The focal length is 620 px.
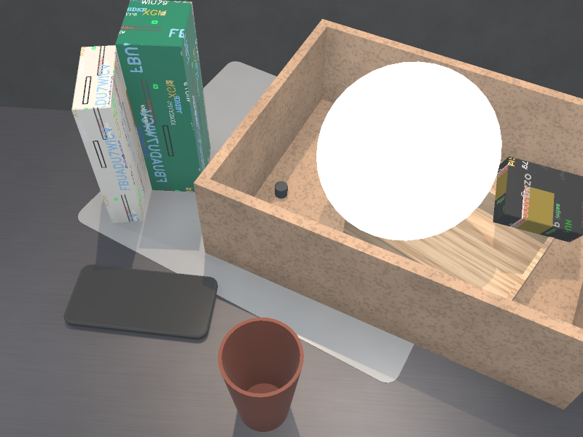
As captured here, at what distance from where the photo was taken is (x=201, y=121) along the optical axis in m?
0.71

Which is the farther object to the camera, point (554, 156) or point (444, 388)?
point (554, 156)

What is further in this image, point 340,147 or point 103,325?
point 340,147

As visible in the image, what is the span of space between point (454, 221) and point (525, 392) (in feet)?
0.59

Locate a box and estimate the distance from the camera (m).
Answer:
(539, 199), 0.654 m

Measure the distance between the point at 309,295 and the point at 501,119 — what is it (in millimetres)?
316

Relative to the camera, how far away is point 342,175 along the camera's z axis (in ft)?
2.21

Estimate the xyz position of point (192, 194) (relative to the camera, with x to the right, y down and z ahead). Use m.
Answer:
(-0.119, -0.029, 0.748)

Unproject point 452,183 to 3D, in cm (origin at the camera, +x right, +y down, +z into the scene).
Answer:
(16.6, -3.6, 64.0)

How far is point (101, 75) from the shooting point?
0.61 meters

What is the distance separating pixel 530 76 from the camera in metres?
1.16

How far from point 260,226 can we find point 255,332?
0.11 metres

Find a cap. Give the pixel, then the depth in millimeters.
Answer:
[280,189], 732 millimeters

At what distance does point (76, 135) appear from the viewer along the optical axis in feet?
2.64

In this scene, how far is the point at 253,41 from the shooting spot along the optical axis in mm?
1140

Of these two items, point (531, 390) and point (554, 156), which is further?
point (554, 156)

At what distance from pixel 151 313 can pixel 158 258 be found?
0.07 meters

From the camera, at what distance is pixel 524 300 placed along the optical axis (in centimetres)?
66.3

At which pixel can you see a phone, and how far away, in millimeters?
(142, 301), 648 millimeters

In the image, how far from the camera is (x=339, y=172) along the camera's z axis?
67.3 centimetres
